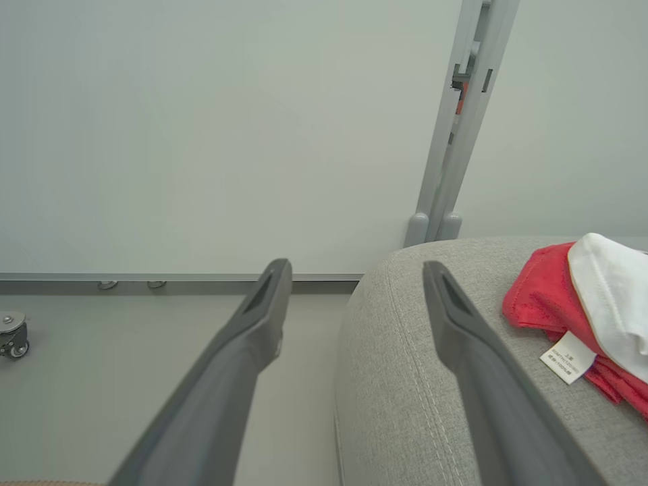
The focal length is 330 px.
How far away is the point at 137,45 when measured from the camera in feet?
1.517

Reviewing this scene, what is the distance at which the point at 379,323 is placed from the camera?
313 millimetres

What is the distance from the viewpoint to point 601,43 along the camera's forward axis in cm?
47.4

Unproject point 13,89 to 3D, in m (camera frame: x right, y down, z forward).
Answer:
(-0.451, -0.224, 0.484)

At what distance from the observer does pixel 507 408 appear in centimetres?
6.0

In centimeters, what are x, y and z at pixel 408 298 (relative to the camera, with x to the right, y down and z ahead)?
(8.0, 5.3, 30.7)

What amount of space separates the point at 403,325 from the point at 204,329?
19.89 inches

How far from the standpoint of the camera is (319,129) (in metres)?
0.541

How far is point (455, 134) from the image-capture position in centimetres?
55.7

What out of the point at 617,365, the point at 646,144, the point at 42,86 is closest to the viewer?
the point at 617,365

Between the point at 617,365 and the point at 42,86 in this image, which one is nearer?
the point at 617,365

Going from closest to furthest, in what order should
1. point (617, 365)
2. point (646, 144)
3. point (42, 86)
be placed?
point (617, 365), point (42, 86), point (646, 144)

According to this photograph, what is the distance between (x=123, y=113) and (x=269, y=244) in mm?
319

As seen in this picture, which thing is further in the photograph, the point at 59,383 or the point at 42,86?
the point at 59,383

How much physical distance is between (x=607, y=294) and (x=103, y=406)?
2.222ft

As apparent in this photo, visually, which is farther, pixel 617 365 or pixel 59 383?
pixel 59 383

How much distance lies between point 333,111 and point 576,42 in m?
0.394

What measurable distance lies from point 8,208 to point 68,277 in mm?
165

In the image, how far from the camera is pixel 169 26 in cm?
45.2

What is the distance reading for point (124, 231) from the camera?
24.84 inches

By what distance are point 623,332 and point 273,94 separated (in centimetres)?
50.0

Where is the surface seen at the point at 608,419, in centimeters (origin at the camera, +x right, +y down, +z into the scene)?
(17.6, 11.0, 18.8)

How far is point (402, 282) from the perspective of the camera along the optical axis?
32.9 centimetres
